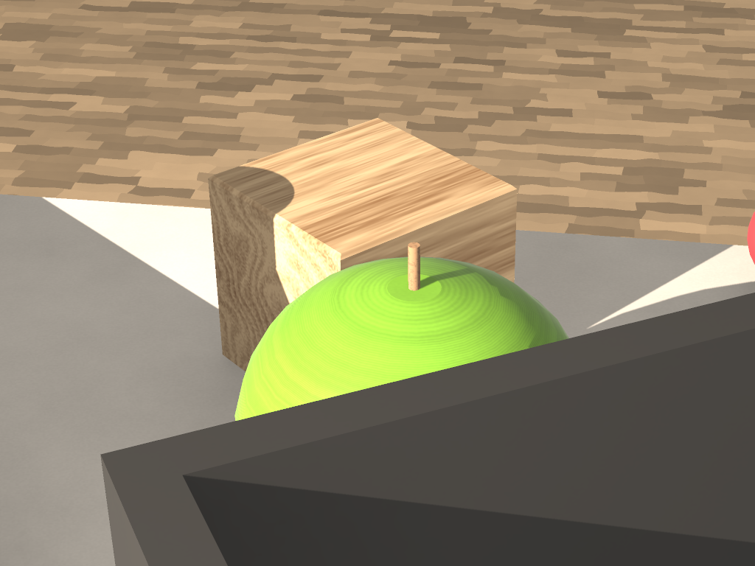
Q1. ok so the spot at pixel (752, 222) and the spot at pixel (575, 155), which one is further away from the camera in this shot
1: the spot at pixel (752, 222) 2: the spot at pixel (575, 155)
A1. 2

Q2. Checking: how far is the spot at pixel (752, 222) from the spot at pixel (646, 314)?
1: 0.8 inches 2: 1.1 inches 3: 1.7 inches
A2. 3

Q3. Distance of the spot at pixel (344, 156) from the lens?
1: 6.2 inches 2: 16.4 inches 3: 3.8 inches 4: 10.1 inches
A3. 2

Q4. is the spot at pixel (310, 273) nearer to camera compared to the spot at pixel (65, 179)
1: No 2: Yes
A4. 2

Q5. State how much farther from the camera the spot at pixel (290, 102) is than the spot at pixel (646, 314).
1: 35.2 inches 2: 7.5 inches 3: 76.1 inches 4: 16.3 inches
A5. 3

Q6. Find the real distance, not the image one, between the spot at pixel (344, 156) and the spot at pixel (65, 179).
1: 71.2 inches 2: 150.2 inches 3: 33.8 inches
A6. 1

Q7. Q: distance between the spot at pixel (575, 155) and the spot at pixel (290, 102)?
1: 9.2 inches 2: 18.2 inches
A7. 2

